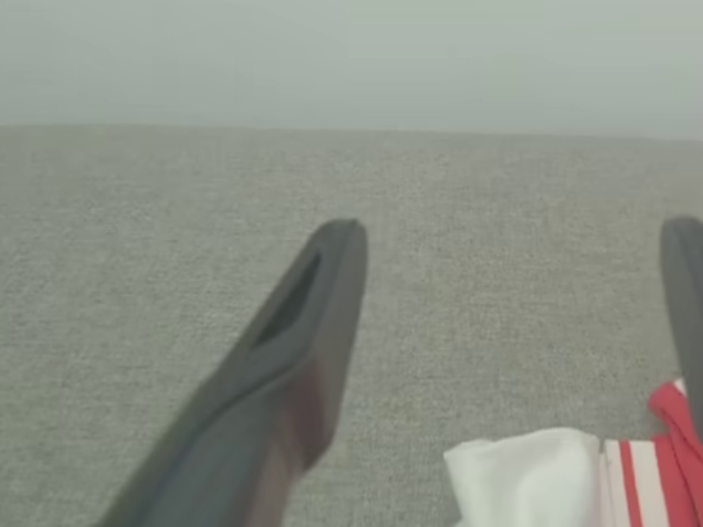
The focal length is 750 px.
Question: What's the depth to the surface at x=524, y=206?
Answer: 38.3 cm

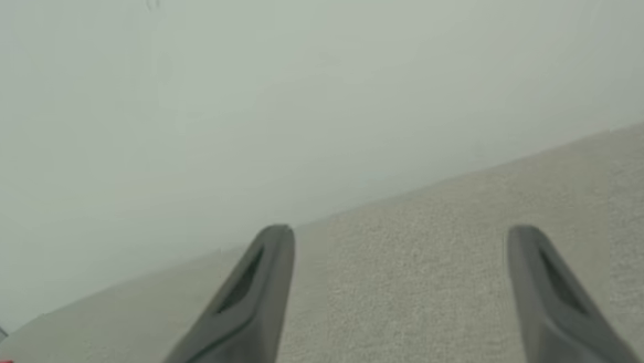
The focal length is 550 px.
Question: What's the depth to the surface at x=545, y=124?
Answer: 57.9 cm

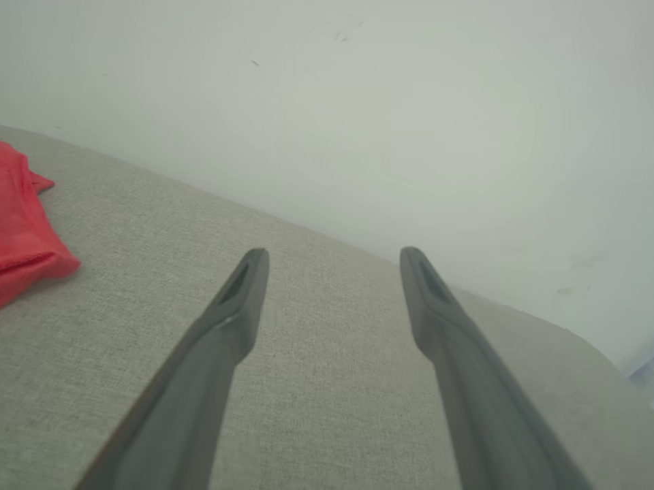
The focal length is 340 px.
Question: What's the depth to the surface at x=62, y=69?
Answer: 50.9 cm

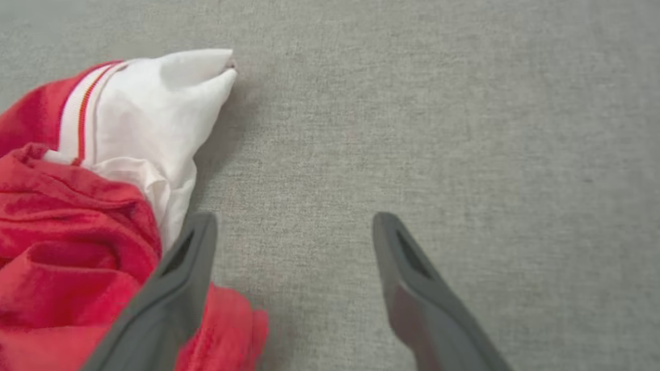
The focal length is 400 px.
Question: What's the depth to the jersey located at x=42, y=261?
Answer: 14.1 cm

